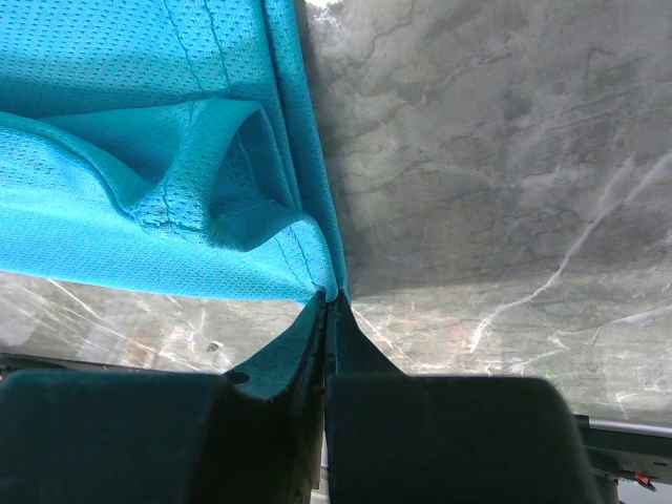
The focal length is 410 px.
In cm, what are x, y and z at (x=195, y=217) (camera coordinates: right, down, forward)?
(-3.0, -0.6, 8.2)

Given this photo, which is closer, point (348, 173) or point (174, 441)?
point (174, 441)

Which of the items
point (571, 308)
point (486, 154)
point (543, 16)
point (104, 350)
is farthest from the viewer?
point (104, 350)

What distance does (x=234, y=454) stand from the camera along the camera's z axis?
0.129 feet

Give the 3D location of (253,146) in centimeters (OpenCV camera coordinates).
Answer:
(-2.0, -2.3, 9.3)

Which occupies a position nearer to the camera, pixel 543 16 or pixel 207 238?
pixel 543 16

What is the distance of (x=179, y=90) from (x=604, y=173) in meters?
0.089

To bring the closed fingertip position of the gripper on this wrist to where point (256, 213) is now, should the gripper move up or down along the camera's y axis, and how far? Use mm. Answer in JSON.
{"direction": "up", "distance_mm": 27}

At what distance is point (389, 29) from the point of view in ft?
0.222

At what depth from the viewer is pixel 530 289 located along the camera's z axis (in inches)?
4.80

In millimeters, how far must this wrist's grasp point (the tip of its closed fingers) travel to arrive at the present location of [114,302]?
145

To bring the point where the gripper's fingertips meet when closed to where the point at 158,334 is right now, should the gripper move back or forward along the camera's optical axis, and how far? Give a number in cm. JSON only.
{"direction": "forward", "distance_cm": 11.3}

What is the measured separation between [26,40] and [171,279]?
0.085 metres

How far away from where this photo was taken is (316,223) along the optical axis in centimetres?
11.0

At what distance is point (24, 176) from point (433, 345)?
0.152 metres

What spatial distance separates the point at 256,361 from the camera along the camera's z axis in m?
0.086

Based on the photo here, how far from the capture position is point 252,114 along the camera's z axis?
8.5 centimetres

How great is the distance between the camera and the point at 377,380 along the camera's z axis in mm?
33

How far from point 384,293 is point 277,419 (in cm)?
10.0

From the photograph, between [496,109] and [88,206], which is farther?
[88,206]

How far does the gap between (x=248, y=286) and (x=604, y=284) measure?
0.112m

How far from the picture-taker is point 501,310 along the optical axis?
13.6 centimetres

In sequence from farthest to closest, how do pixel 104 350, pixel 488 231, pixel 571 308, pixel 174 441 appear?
pixel 104 350, pixel 571 308, pixel 488 231, pixel 174 441

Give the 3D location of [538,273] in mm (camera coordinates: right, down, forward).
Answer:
(54, 7, 115)

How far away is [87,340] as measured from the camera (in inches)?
12.92

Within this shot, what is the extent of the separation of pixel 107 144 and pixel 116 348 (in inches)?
11.08

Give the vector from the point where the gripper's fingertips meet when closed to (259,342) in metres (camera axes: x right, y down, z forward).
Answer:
(-0.041, 0.032, 0.077)
